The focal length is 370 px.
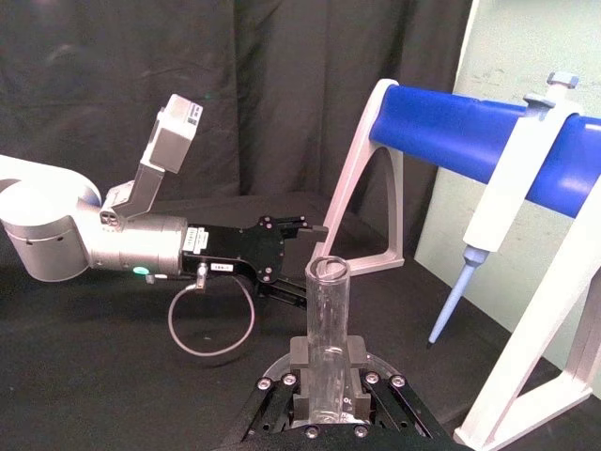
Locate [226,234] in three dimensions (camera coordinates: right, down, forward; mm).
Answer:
(-73, 8, 372)

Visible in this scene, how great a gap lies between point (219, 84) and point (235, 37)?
0.09 metres

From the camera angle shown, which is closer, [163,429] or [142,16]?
[163,429]

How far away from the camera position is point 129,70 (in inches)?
25.27

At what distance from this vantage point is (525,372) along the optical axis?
276 mm

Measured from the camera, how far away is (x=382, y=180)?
913 millimetres

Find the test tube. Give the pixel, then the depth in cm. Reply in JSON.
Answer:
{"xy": [326, 324], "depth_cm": 13.8}

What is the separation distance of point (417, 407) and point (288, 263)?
18.03 inches

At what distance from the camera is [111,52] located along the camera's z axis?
2.042 ft

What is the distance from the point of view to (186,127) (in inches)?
9.99

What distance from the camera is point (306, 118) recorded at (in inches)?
31.27

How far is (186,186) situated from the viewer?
769 millimetres

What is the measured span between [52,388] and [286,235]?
0.27m

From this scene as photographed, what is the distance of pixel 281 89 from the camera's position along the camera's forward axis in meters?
0.75

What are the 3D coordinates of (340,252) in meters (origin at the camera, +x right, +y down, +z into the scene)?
(0.069, 0.044, 0.628)

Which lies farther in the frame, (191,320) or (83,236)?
(191,320)

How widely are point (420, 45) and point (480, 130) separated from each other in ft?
1.78

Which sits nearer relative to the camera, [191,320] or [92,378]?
[92,378]
